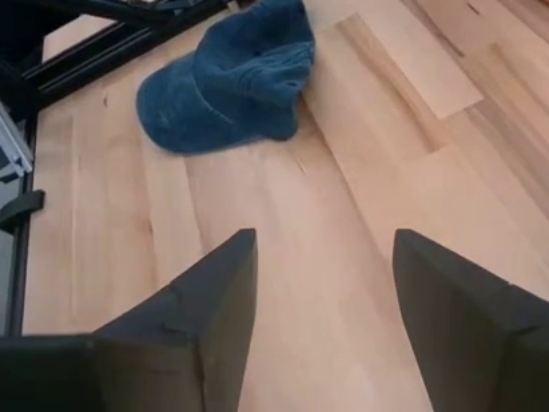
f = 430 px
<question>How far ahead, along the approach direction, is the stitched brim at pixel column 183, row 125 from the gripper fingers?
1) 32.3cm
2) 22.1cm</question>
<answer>1</answer>
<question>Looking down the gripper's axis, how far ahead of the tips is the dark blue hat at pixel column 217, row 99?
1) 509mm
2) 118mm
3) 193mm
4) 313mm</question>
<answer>4</answer>
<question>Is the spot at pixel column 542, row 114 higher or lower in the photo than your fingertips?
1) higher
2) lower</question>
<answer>1</answer>
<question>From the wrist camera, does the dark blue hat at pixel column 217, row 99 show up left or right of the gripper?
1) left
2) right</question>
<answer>1</answer>
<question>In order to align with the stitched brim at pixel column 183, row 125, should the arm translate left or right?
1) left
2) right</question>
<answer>1</answer>
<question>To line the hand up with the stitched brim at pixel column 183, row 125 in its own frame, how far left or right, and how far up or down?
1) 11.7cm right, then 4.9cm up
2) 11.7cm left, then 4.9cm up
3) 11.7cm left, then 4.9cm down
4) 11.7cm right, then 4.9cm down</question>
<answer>3</answer>
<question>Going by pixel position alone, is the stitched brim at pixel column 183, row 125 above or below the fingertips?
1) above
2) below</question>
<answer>1</answer>
